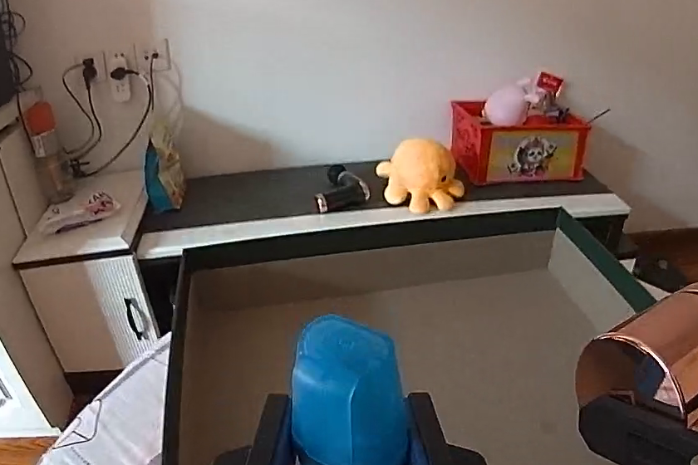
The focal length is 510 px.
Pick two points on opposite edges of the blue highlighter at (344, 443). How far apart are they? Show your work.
True size ≈ 2.3 cm
Edges: (294, 443), (408, 443)
Size in pixels = 408 − 294 = 114 px
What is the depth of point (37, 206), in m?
1.088
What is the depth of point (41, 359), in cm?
105.5
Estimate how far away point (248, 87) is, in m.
1.217
